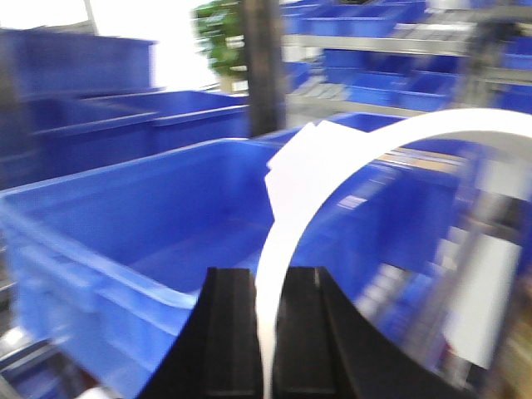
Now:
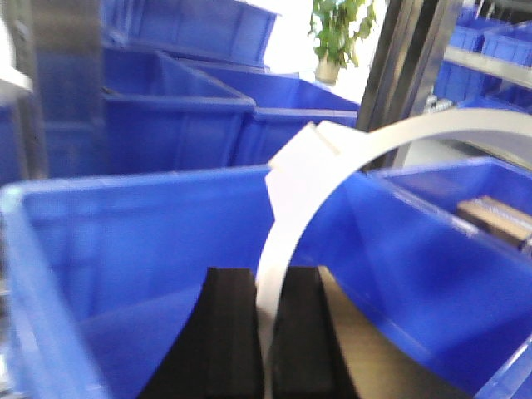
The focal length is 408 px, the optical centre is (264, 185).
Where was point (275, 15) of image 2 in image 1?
[152, 42]
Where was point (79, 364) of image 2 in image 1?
[79, 250]
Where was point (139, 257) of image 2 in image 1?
[95, 235]
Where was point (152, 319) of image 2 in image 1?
hidden
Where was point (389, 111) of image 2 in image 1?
[264, 94]
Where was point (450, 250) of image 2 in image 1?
hidden
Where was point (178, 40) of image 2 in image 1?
[74, 83]
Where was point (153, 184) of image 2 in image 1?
[90, 177]
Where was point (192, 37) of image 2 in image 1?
[86, 78]
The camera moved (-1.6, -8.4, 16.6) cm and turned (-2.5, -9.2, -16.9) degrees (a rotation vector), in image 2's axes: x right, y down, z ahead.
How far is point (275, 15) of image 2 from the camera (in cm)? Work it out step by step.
Same point in image 1: (152, 42)
Lens distortion: small
Without the rotation = (152, 42) rotated by (2.5, 9.2, 16.9) degrees = (266, 8)
Shift in x = 266 - 275 = -9 px, too small to triangulate
Depth: about 111.4 cm
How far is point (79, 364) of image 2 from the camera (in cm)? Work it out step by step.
Same point in image 1: (79, 250)
Lens distortion: small
Without the rotation = (79, 250) rotated by (2.5, 9.2, 16.9) degrees = (145, 185)
Shift in y = 185 - 364 = -179 px
Pixels from centre = 185 - 185 = 0 px
Depth = (focal length * move down - pixels from centre * move ahead) / shift = (408 * (-8.4) - 0 * 16.6) / (-179) = (-3427.2 - 0) / (-179) = -3427.2 / (-179) = 19.1 cm
